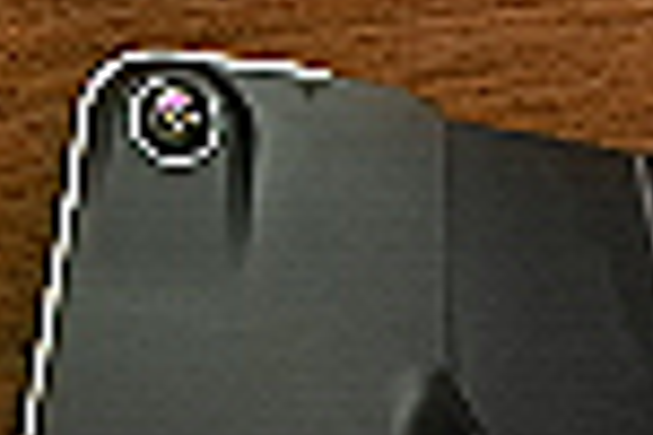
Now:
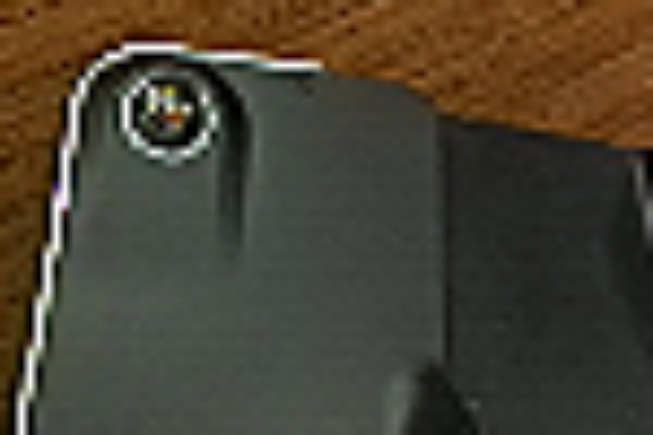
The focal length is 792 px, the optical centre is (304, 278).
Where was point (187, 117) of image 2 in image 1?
moved
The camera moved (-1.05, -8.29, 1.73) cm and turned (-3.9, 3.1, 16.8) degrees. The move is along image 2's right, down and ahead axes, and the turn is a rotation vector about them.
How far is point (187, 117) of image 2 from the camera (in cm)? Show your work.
Match in image 1: it moved, so can't triangulate
Estimated depth ≈ 45.3 cm
